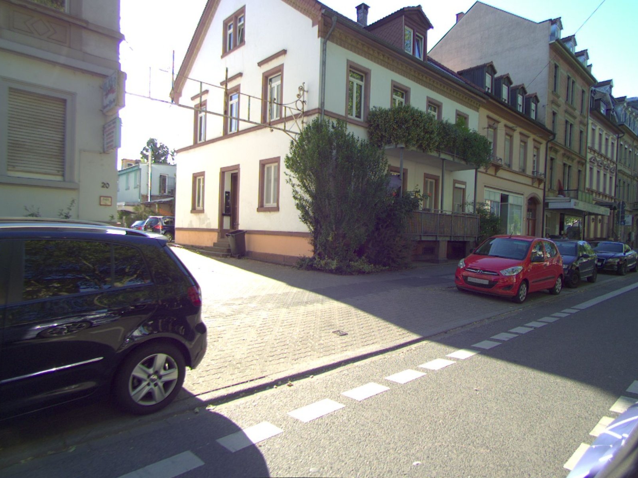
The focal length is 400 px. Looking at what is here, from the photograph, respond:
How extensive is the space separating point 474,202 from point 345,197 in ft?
29.2

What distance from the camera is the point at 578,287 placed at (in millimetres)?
12100

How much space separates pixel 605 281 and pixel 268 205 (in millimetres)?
12258

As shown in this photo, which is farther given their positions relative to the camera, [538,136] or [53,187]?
[538,136]

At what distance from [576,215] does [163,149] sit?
223 feet

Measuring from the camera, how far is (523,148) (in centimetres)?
2562

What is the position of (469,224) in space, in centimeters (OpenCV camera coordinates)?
(659, -60, 1781)

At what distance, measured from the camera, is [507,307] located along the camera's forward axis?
8.78 metres

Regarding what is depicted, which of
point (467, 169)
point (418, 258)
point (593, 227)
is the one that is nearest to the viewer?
point (418, 258)

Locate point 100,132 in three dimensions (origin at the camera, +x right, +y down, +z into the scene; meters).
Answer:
(-4.91, -2.31, 8.64)

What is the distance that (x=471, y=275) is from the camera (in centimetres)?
990

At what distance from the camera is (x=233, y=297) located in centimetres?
796

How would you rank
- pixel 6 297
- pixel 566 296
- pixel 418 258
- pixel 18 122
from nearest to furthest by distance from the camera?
pixel 6 297
pixel 18 122
pixel 566 296
pixel 418 258

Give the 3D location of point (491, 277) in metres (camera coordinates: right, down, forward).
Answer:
(4.04, 0.86, 9.55)

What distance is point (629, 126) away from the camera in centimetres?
4413

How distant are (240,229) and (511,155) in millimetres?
17835

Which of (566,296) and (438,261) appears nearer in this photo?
(566,296)

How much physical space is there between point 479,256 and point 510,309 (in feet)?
5.91

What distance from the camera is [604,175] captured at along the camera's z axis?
39147 millimetres

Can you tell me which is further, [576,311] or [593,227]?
[593,227]

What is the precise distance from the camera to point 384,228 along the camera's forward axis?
1327 centimetres

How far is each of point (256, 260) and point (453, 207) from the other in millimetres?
10493

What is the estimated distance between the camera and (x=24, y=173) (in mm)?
7830
